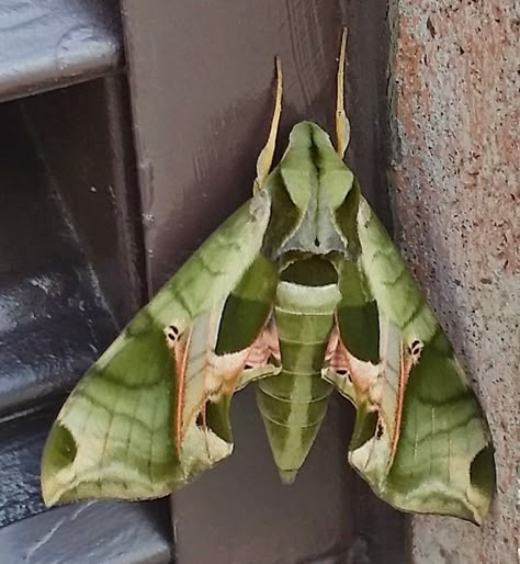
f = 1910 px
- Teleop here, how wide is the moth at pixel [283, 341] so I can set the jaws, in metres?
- 0.058 m
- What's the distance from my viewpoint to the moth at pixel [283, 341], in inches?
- 9.7 in
